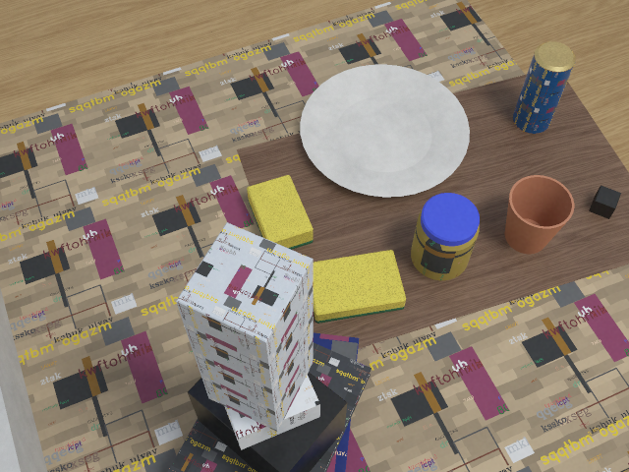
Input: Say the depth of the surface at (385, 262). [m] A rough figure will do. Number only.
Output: 0.96
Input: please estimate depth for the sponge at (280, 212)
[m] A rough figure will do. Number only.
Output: 0.99
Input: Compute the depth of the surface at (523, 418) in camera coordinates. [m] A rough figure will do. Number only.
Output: 0.88
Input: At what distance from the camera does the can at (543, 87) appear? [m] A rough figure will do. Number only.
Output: 1.01
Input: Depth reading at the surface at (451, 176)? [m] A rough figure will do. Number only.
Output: 1.06
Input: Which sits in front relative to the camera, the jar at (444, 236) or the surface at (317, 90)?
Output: jar at (444, 236)
